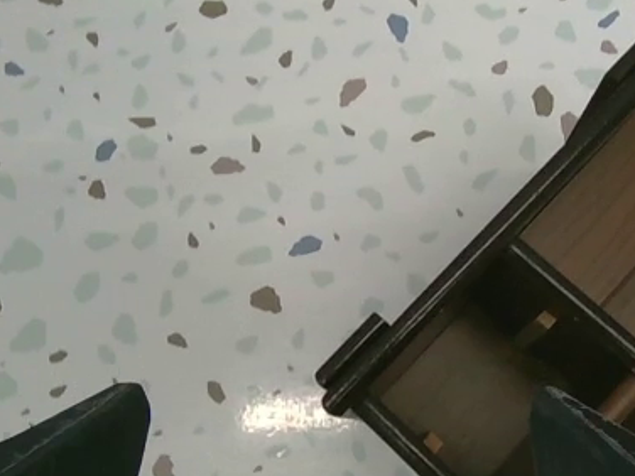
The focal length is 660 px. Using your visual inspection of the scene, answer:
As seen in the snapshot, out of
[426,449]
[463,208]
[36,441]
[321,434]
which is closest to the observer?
[36,441]

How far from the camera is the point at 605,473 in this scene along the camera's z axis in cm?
9.6

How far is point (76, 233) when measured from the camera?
0.414 m

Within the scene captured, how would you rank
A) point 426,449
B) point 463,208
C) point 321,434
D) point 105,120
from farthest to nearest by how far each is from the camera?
point 105,120
point 463,208
point 321,434
point 426,449

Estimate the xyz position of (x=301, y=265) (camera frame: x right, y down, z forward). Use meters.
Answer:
(-0.009, 0.017, 0.384)

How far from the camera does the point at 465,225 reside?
1.232 ft

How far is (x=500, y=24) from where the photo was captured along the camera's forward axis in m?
0.413

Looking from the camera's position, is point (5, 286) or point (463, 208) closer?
point (463, 208)

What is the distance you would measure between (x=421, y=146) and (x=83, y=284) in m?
0.218

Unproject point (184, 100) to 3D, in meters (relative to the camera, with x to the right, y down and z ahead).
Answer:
(-0.083, -0.086, 0.432)

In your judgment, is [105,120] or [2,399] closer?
[2,399]

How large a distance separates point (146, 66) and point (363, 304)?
21.5 cm

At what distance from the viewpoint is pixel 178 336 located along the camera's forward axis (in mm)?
382

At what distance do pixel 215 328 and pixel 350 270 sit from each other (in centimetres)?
8.4

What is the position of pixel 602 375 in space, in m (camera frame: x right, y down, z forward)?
(0.108, 0.052, 0.238)

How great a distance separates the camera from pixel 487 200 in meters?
0.378

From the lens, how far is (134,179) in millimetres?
420

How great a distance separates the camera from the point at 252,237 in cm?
39.4

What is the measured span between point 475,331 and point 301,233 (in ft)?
0.418

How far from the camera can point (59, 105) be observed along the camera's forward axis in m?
0.446

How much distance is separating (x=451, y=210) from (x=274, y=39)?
0.533 ft

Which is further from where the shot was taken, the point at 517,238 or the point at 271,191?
the point at 271,191

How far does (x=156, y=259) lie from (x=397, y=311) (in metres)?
0.147
